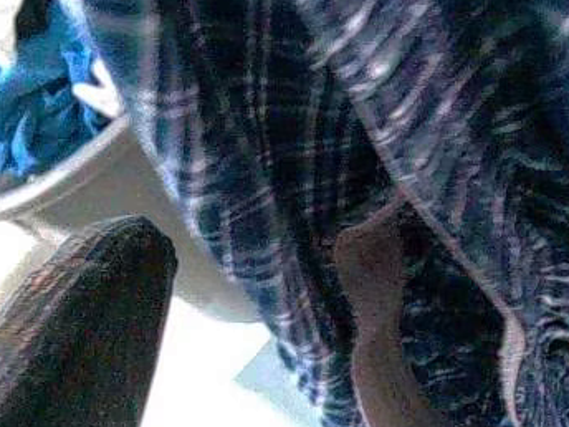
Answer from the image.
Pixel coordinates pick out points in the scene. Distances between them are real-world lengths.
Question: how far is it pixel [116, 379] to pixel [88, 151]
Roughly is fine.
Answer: 38cm.

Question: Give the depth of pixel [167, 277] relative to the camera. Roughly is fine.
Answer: 10cm.

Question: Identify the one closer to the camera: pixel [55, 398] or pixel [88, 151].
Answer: Pixel [55, 398].

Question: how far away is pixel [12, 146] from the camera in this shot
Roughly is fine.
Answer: 46cm.

